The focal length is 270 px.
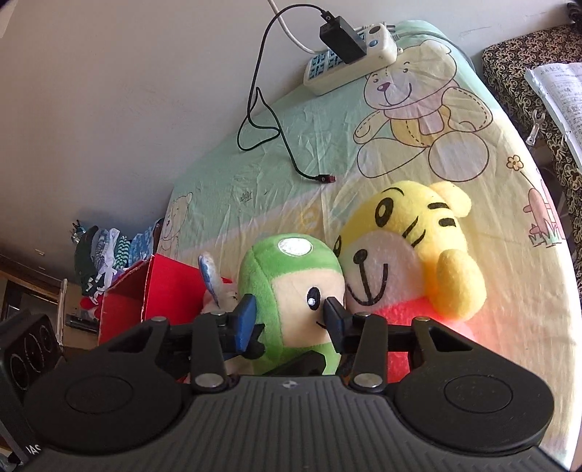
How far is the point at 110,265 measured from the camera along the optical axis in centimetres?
79.2

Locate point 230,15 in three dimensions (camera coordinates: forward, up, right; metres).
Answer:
(0.339, 0.382, -0.107)

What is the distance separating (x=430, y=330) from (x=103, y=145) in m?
0.816

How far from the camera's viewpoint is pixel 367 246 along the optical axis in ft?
0.573

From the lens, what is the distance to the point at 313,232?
32.0 cm

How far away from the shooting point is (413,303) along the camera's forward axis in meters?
0.145

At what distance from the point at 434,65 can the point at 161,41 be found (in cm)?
46.7

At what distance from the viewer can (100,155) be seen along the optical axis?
617 mm

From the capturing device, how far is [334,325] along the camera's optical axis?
11.0 cm

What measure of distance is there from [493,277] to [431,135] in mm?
163

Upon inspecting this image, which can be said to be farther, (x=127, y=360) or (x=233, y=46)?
(x=233, y=46)

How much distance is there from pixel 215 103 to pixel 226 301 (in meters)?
0.469

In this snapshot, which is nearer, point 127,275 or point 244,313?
point 244,313

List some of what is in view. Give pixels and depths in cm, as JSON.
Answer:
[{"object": "yellow tiger plush", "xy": [407, 261], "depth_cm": 15.0}]

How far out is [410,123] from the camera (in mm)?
273

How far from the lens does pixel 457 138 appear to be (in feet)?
0.742

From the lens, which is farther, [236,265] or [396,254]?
[236,265]

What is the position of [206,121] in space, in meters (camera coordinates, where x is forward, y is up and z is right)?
(0.561, 0.267, -0.199)
